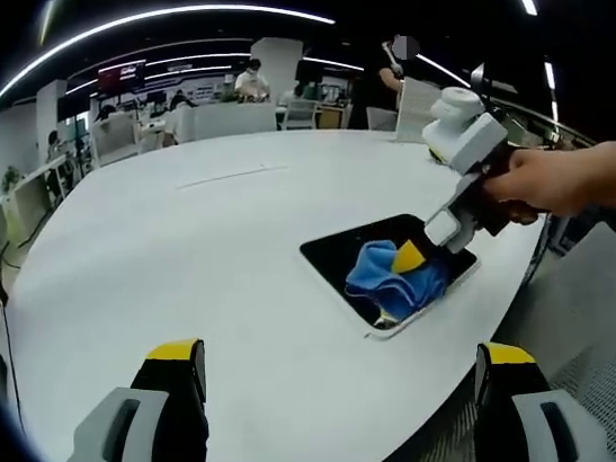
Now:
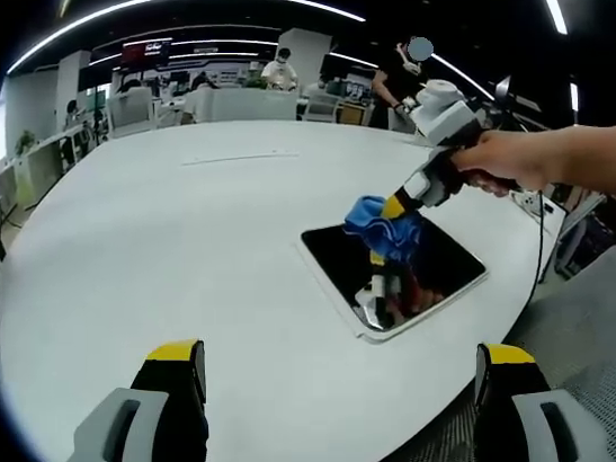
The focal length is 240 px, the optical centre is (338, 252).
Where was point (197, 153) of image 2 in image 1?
[186, 175]
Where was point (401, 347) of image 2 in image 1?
[404, 343]
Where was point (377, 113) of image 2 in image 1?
[356, 113]
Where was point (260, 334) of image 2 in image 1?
[276, 345]
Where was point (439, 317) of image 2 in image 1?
[438, 309]
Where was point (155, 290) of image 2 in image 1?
[169, 316]
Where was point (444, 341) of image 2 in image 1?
[445, 332]
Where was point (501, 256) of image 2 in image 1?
[491, 247]
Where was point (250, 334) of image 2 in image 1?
[267, 346]
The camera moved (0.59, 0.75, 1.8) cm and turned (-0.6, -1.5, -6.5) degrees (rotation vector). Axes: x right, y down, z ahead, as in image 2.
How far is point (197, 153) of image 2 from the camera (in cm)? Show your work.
Match in image 1: (186, 175)
Lens distortion: too large to triangulate
Depth: about 54.4 cm
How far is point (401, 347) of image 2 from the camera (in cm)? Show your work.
Match in image 1: (404, 343)
Lens distortion: too large to triangulate
Depth: about 20.3 cm
